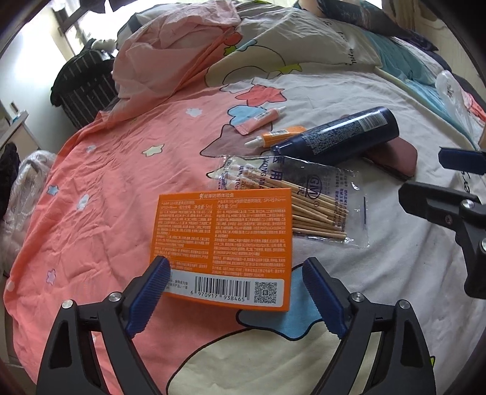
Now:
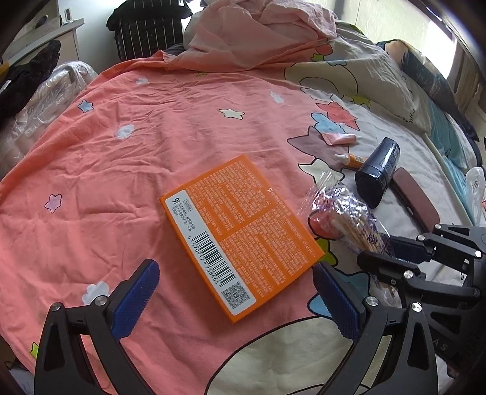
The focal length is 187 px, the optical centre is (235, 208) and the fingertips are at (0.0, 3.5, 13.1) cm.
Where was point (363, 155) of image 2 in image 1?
[290, 125]
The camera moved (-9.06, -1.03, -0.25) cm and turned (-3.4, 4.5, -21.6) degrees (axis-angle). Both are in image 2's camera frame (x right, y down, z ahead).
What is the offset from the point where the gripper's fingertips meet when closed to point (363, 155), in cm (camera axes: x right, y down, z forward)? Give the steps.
Same point in image 1: (290, 125)
Lens distortion: too large to triangulate
Estimated depth ~ 20.7 cm
Right of the camera ~ 17.6 cm
Down from the camera ~ -7.3 cm
From the fingertips = (right, down, depth) - fingertips = (17.6, -7.3, 20.7) - (0.0, 3.5, 13.1) = (17.6, -10.8, 7.6) cm
Would closing now pinch that exact spot? no
